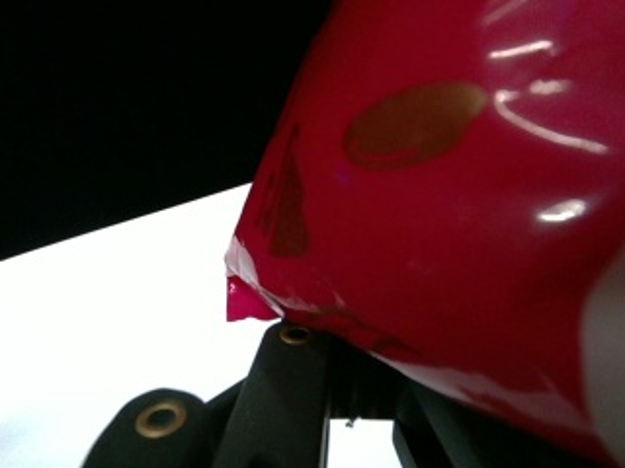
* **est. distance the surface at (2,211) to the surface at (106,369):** 24.7 in
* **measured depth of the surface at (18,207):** 27.9 in
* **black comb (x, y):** not visible
